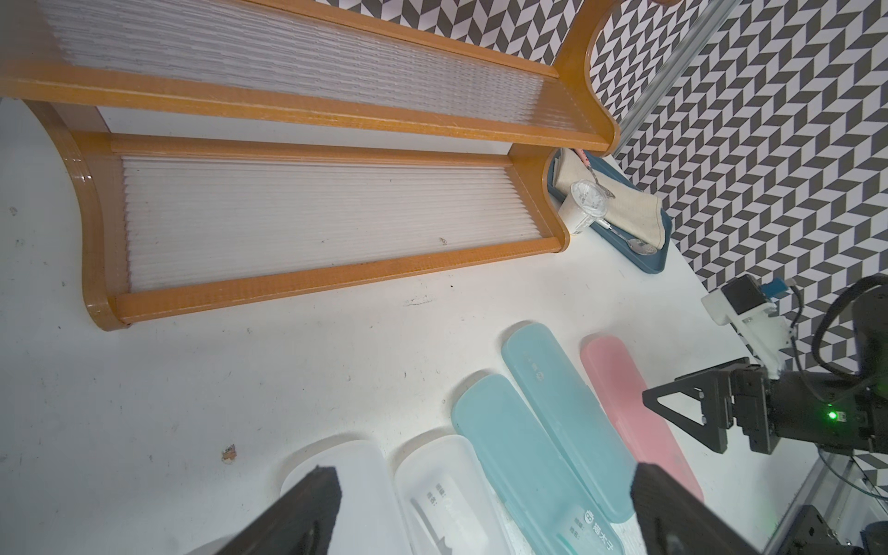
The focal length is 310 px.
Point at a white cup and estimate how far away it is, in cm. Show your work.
Location: (584, 206)
Edges: (570, 189), (592, 222)
Apparent span = √((592 - 570)² + (222 - 189)²) = 40 px
Real span ≈ 6.2 cm
Depth = focal length · real span / apparent span = 310 · 6.2 / 40 = 48.0 cm
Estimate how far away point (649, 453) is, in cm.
37.7
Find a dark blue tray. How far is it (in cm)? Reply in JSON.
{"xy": [652, 262], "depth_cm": 58.9}
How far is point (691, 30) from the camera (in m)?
0.62
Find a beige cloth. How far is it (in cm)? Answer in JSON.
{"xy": [633, 206], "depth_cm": 64.3}
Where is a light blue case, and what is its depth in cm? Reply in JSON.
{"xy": [565, 405], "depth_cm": 35.6}
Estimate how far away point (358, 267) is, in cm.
32.3
